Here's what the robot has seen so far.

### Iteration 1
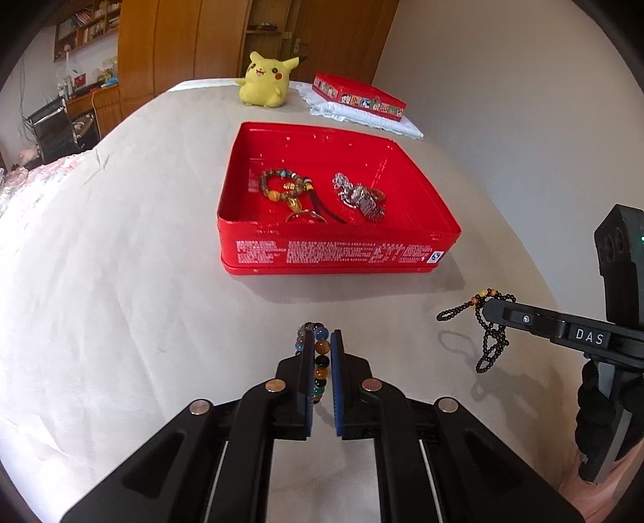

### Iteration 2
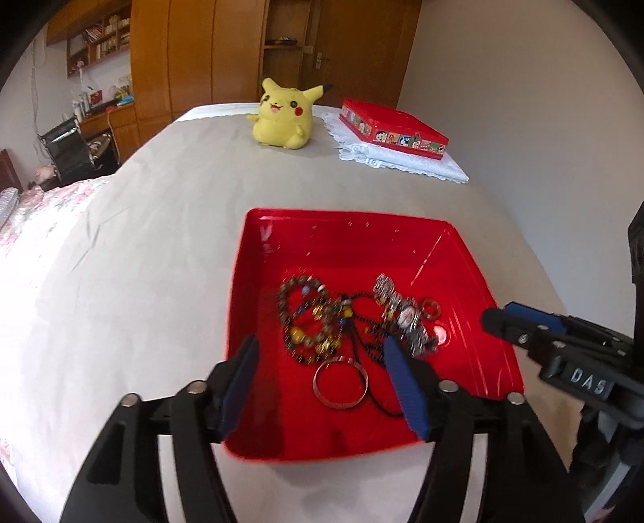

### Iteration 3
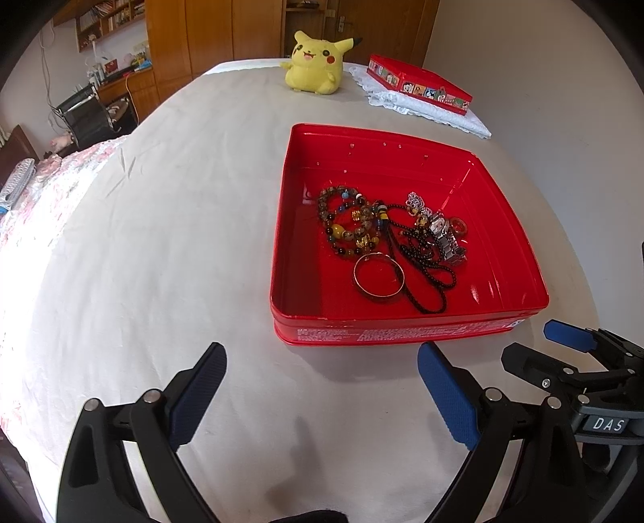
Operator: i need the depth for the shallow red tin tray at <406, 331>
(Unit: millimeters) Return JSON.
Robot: {"answer_mm": 165}
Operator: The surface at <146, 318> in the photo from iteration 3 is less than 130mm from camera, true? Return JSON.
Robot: {"answer": false}
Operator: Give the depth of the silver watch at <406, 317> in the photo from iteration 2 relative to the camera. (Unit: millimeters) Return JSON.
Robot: {"answer_mm": 245}
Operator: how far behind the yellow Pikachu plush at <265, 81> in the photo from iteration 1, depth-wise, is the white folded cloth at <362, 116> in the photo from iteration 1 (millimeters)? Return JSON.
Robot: {"answer_mm": 111}
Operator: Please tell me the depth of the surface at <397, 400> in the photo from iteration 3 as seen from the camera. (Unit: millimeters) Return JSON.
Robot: {"answer_mm": 177}
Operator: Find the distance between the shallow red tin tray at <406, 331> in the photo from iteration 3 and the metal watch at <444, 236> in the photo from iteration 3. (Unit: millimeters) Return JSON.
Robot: {"answer_mm": 133}
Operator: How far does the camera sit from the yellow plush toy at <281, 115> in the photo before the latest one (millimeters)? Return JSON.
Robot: {"answer_mm": 410}
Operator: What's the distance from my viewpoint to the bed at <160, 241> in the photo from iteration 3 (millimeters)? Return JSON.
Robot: {"answer_mm": 229}
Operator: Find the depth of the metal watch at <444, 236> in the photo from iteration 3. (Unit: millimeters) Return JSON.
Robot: {"answer_mm": 241}
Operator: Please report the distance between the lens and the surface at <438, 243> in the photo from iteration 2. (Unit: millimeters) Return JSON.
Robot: {"answer_mm": 302}
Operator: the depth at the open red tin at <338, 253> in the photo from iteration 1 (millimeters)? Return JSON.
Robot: {"answer_mm": 227}
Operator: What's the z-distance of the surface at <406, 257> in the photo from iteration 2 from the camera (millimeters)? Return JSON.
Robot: {"answer_mm": 319}
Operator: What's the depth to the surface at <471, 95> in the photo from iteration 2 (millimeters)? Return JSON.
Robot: {"answer_mm": 1018}
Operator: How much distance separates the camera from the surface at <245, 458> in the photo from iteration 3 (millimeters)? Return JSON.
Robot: {"answer_mm": 143}
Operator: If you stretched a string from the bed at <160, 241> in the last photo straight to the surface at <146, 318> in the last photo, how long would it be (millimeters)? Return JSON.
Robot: {"answer_mm": 89}
